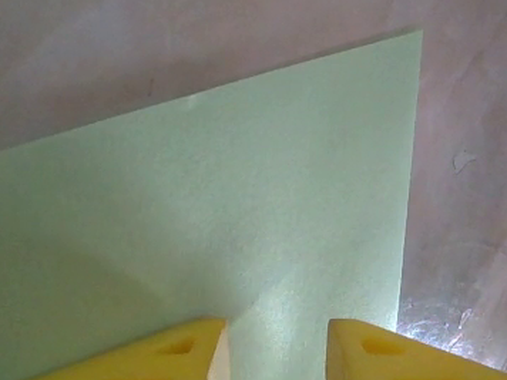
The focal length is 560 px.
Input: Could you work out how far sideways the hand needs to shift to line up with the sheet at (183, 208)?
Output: 14 millimeters left
